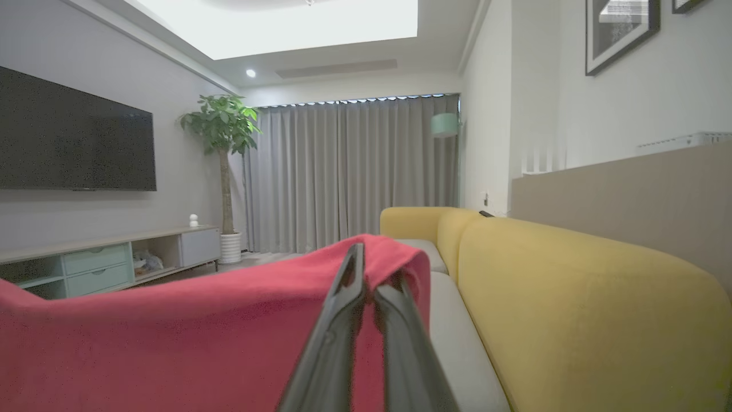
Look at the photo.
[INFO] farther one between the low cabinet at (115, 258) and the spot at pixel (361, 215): spot at pixel (361, 215)
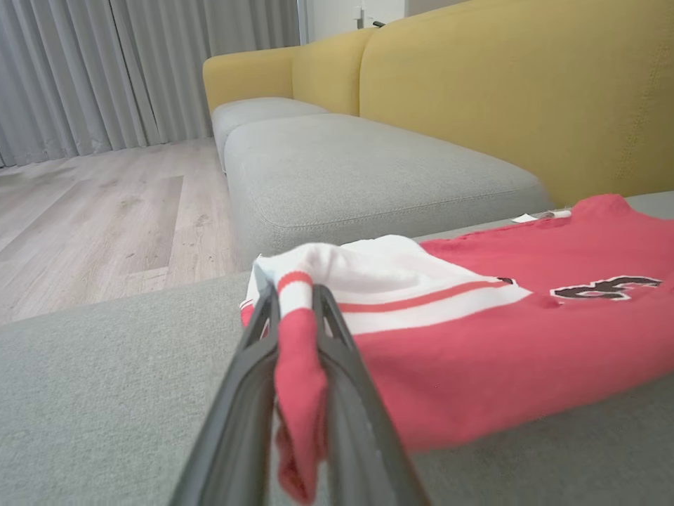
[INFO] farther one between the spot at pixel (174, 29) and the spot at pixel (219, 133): spot at pixel (174, 29)
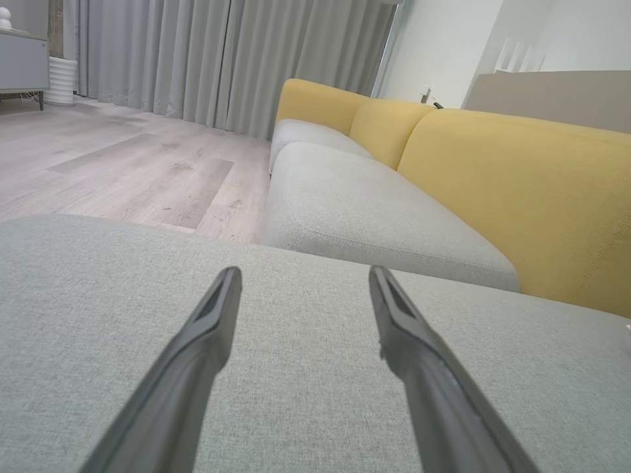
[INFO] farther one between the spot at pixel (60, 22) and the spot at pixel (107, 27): spot at pixel (107, 27)
